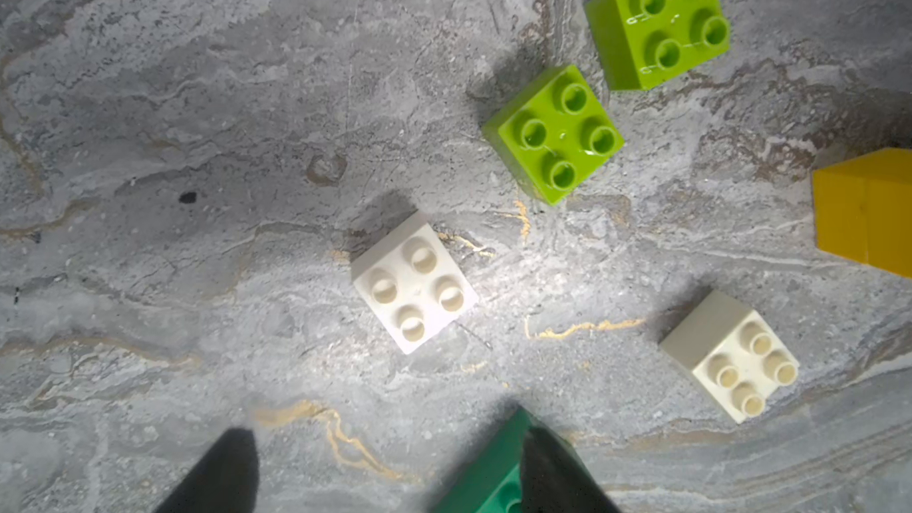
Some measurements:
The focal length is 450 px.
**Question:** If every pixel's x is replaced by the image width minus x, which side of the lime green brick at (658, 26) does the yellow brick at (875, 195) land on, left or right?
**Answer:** left

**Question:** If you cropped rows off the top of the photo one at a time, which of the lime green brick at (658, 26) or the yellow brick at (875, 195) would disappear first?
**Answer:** the lime green brick

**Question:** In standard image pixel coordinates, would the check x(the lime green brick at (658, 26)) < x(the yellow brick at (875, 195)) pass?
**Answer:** yes

